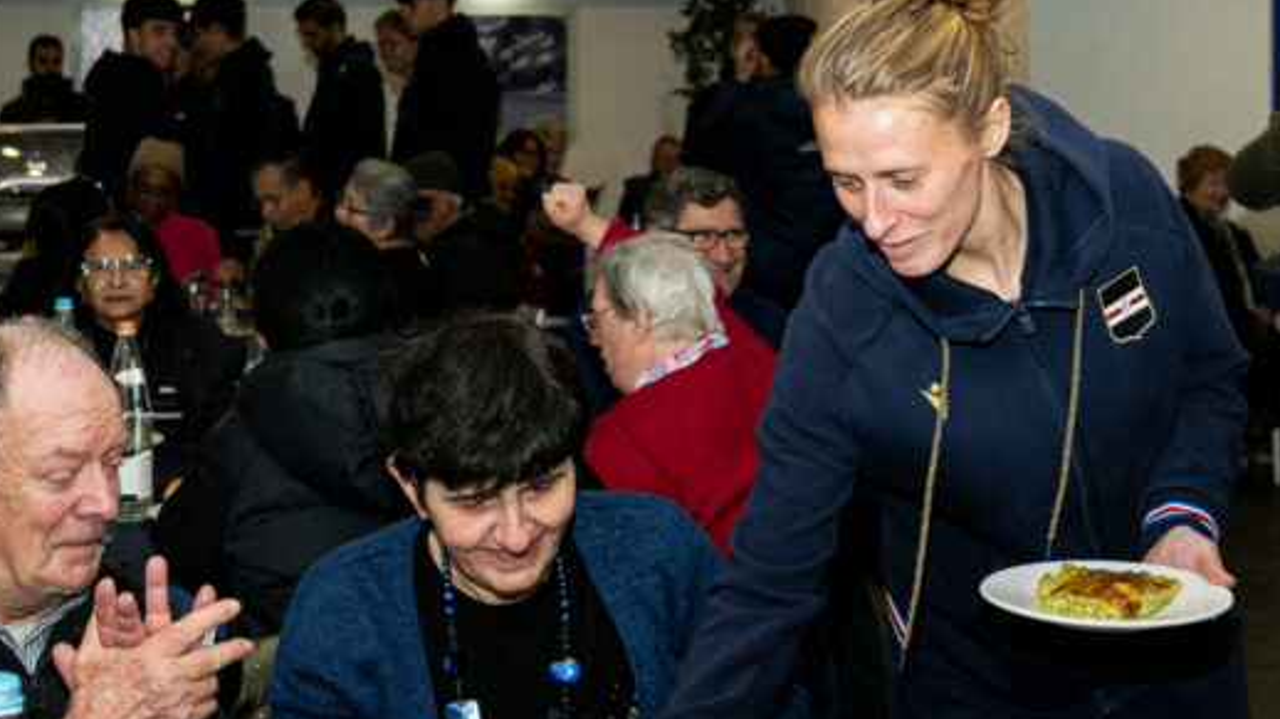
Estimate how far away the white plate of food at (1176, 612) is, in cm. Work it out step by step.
Edge pixels: (979, 596), (1233, 596)
Physical size ≈ 31.4 cm
Apparent size = 1233 − 979 = 254 px
Focal length ≈ 1960 px
Distance from the camera = focal length × physical size ÷ apparent size = 1960 × 31.4 ÷ 254 = 242.3 cm
